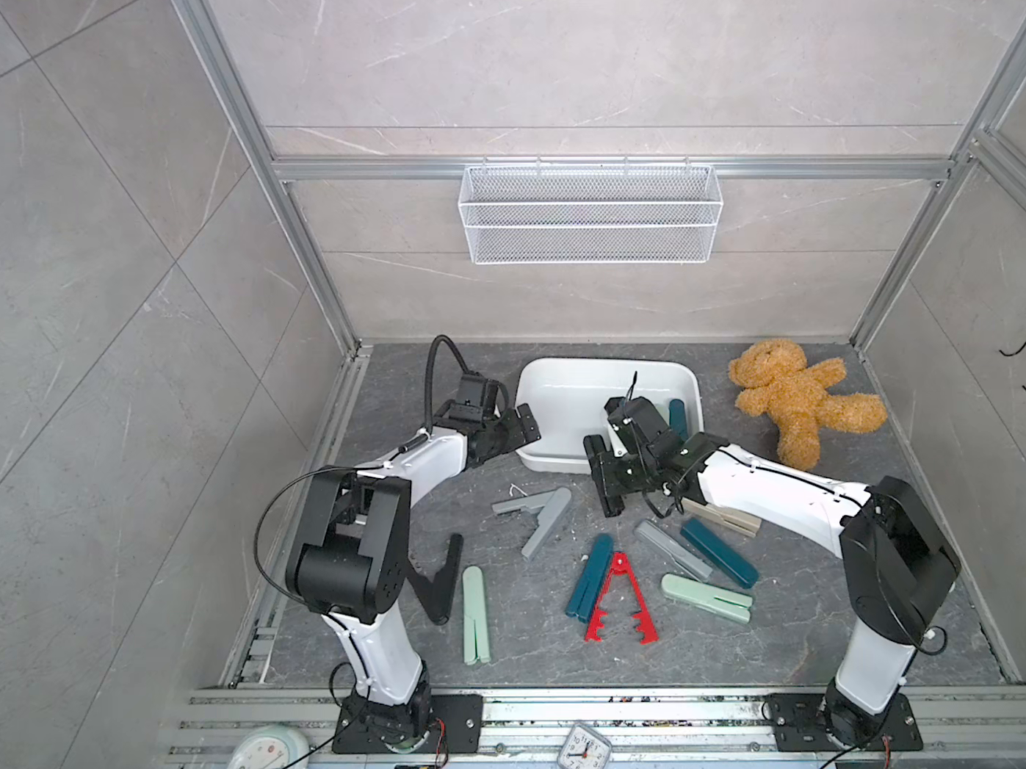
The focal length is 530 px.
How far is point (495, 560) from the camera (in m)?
0.909
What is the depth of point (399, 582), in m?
0.533
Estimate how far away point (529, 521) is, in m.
0.952
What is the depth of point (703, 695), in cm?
78.4
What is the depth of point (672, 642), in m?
0.827
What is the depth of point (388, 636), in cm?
57.5
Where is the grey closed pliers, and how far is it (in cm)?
(684, 557), 87.4 cm
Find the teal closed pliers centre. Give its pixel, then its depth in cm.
(584, 601), 84.2 cm
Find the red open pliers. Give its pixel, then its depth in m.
(620, 564), 0.876 m
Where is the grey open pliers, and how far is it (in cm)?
(549, 506), 94.8 cm
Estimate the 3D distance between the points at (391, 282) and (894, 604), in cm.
104.8
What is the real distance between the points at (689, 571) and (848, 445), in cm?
44.4
